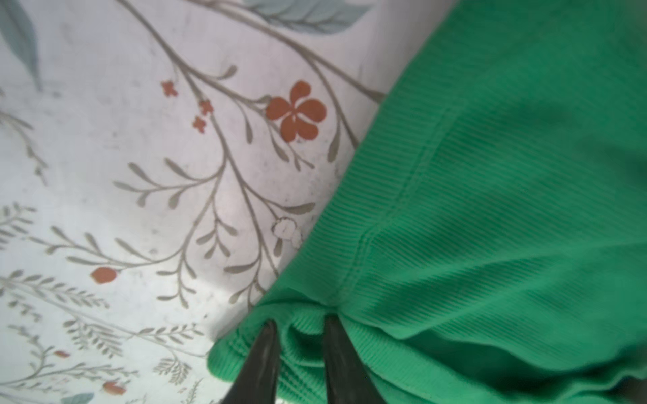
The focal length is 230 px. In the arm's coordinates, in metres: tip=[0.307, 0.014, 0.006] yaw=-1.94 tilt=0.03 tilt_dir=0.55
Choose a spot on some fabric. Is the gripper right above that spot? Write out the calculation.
Fabric: pixel (472, 254)
Where the gripper would land: (302, 330)
Gap right in the image ≈ 0.058 m
Gap up in the image ≈ 0.038 m
Image right, in the arm's axes = (cos(yaw), sin(yaw)) = (cos(-1.94), sin(-1.94)) = (-0.361, -0.933)
Image up, in the arm's axes = (-sin(yaw), cos(yaw)) = (0.933, -0.361)
Move = gap right × image right + gap up × image up = 0.058 × (-0.361, -0.933) + 0.038 × (0.933, -0.361) = (0.015, -0.068) m
New position = tip + move = (0.307, 0.014) + (0.015, -0.068) = (0.322, -0.054) m
Distance to move = √(0.015² + (-0.068)²) = 0.070 m
Lined up (within 0.02 m)? 0.070 ≥ 0.02, so no
